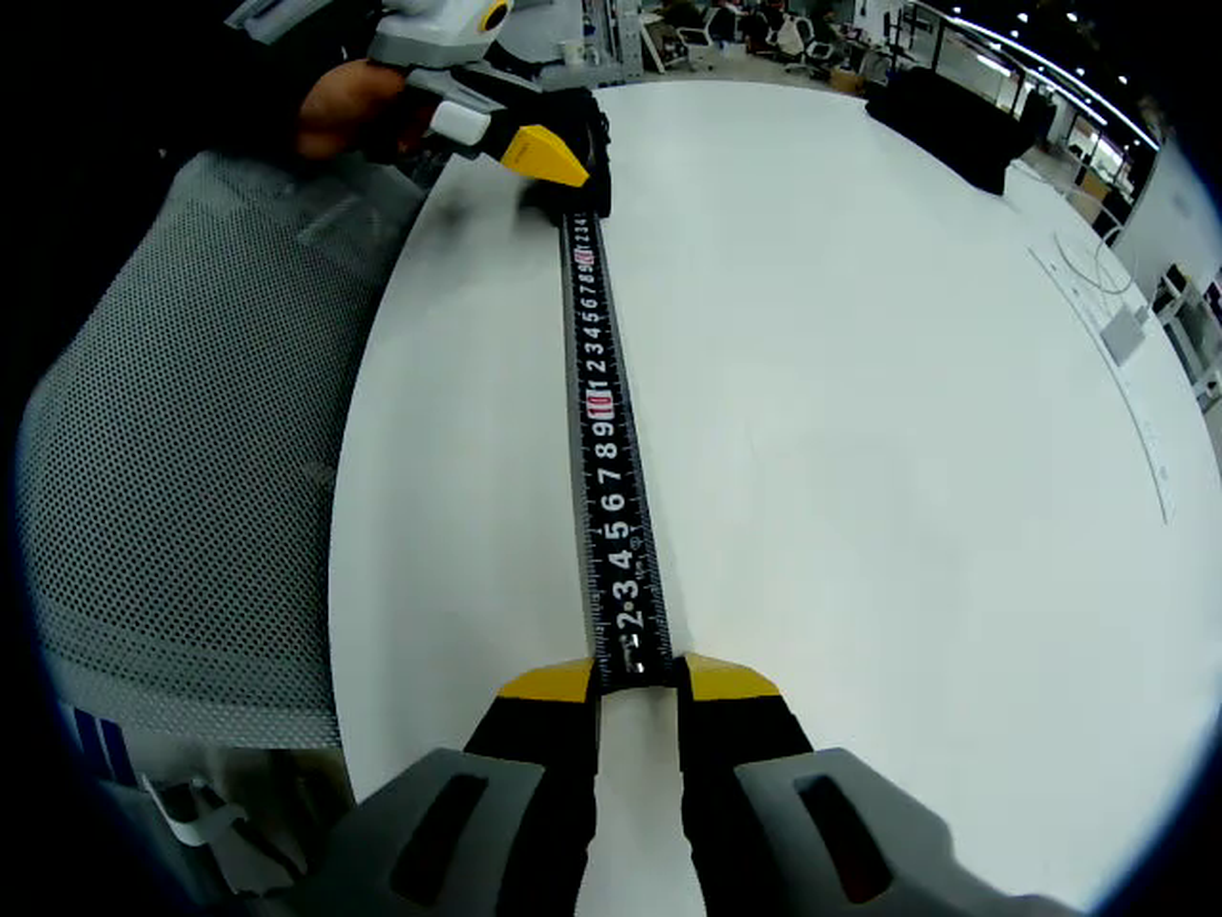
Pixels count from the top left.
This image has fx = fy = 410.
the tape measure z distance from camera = 125 mm
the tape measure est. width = 25 mm
